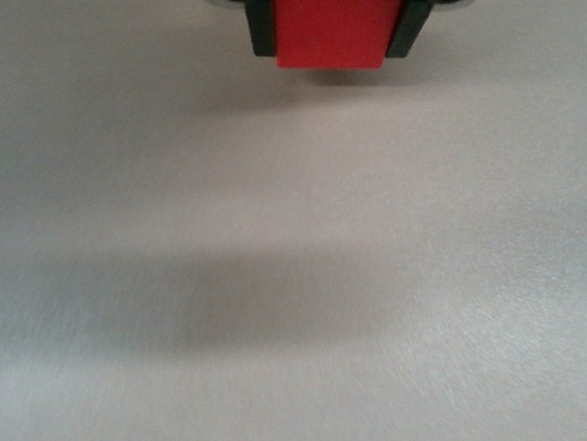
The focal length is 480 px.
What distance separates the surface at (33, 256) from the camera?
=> approx. 6.5in
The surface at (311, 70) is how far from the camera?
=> approx. 7.0in
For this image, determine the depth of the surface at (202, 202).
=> approx. 6.7in
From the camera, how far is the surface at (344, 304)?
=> approx. 6.5in
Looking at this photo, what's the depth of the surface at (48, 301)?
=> approx. 6.4in
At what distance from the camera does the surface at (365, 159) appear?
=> approx. 6.8in
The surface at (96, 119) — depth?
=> approx. 6.9in
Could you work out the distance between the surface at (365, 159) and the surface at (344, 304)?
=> approx. 2.1in
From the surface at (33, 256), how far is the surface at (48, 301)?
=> approx. 0.6in
